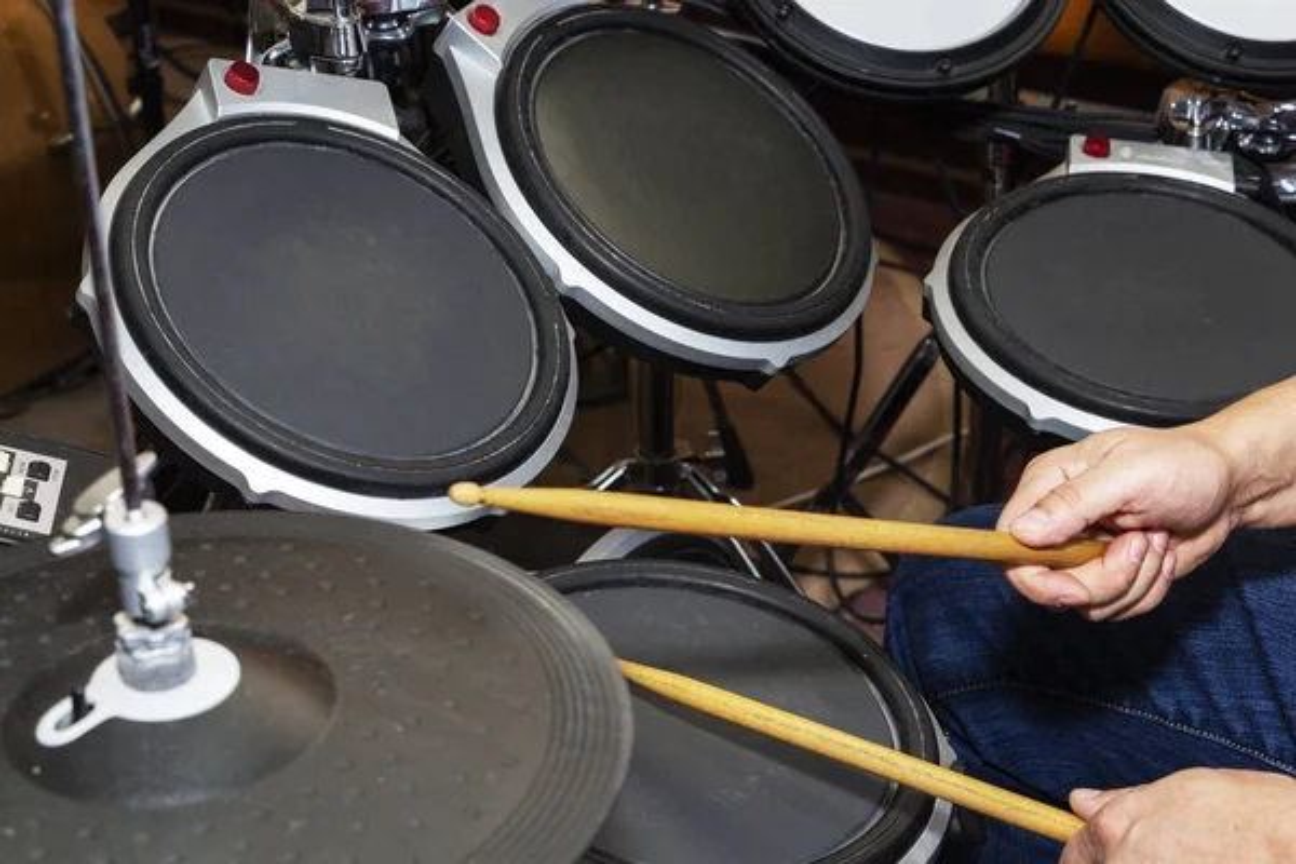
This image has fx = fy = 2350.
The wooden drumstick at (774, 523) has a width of 1.2 cm.
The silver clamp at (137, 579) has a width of 4.5 cm.
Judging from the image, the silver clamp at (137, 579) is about 8.7 cm long.
